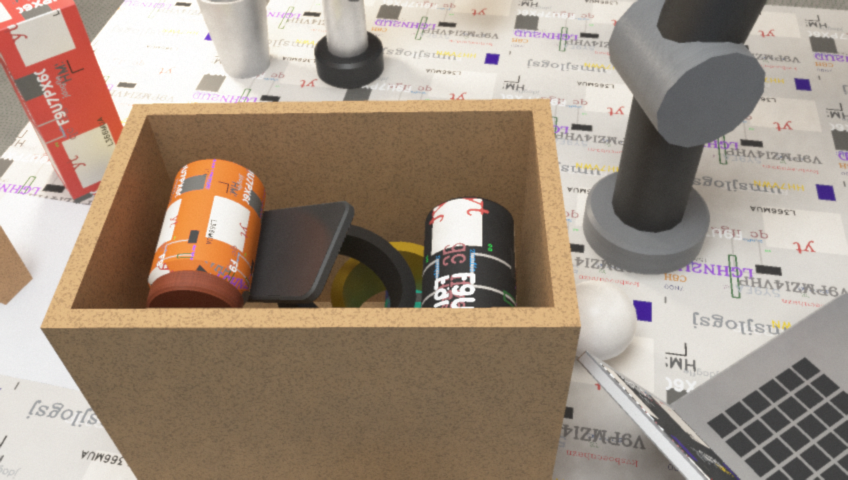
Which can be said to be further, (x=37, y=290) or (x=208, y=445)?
(x=37, y=290)

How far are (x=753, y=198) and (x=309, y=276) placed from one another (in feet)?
1.669

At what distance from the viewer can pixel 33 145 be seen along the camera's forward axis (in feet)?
2.947

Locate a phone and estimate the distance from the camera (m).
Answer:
(298, 251), 0.528 m

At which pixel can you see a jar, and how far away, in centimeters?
(208, 238), 51.3 centimeters

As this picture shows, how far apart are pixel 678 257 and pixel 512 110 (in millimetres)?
257

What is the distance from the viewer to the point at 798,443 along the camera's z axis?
615mm

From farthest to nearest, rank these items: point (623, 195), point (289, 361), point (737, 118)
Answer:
point (623, 195)
point (737, 118)
point (289, 361)

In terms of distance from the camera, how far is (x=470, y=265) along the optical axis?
53.9 centimetres

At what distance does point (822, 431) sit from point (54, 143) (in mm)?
720

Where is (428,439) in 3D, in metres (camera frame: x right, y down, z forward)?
(0.003, 0.132, 0.536)

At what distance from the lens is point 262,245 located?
56.5 centimetres

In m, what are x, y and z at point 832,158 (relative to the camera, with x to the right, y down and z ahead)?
(0.427, -0.085, 0.846)

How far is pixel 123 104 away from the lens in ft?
3.095

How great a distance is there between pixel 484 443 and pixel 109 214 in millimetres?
285

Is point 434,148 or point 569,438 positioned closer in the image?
point 434,148

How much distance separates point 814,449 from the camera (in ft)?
2.006

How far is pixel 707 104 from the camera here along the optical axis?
0.611 m

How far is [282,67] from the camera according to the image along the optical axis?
98.3 centimetres
